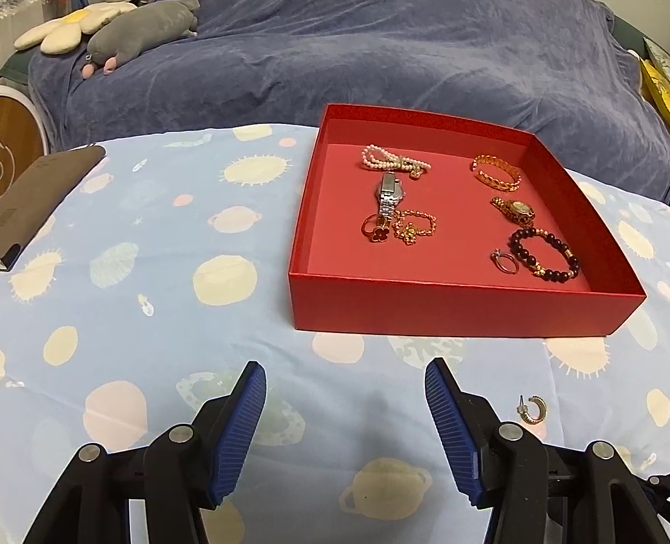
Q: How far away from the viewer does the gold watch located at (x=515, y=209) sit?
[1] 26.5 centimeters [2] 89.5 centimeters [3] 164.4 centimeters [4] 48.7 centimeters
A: [1] 26.5 centimeters
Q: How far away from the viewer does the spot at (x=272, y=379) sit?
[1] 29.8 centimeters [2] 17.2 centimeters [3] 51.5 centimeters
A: [2] 17.2 centimeters
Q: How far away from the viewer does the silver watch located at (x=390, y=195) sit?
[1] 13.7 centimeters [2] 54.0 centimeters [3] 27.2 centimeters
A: [3] 27.2 centimeters
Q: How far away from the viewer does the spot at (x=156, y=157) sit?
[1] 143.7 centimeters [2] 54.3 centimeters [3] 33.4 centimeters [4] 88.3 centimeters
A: [3] 33.4 centimeters
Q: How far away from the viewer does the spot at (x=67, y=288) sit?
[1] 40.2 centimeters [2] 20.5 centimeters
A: [2] 20.5 centimeters
